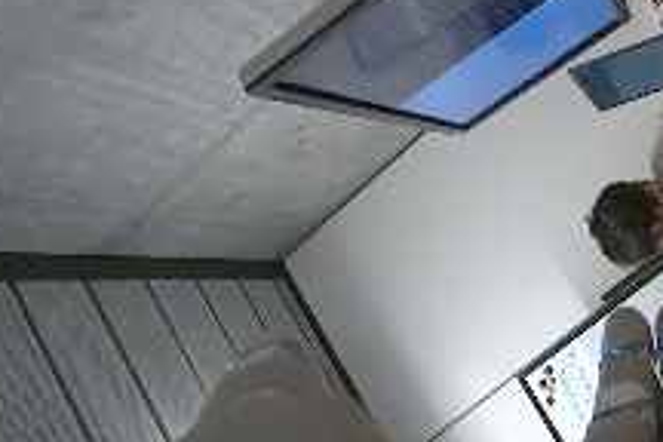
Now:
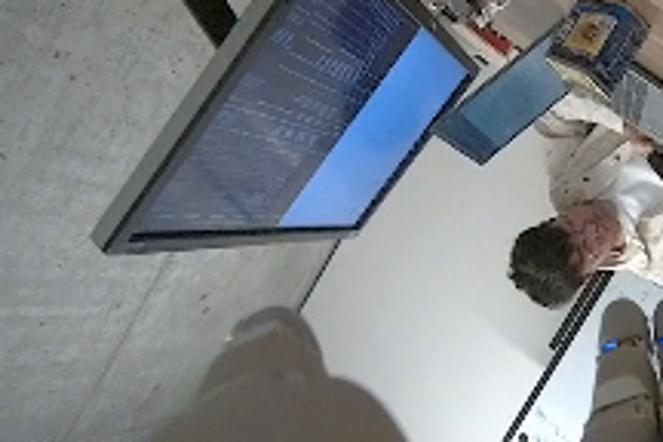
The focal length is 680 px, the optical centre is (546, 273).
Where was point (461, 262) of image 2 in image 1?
[547, 191]
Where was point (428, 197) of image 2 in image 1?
[537, 121]
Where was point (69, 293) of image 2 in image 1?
[187, 83]
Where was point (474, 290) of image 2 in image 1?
[550, 222]
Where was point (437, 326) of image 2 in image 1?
[502, 235]
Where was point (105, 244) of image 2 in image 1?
[250, 82]
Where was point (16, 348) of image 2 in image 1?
[130, 117]
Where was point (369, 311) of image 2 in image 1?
[448, 205]
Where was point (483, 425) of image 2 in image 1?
[516, 342]
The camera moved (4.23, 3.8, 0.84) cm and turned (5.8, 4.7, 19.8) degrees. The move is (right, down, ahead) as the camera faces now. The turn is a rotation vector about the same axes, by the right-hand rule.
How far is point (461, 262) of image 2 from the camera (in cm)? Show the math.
Match in image 1: (547, 191)
Lens distortion: small, but non-square pixels can throw off triangulation
Depth ≈ 242.5 cm
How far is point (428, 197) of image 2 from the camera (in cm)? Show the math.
Match in image 1: (537, 121)
Lens distortion: small, but non-square pixels can throw off triangulation
Depth ≈ 246.2 cm
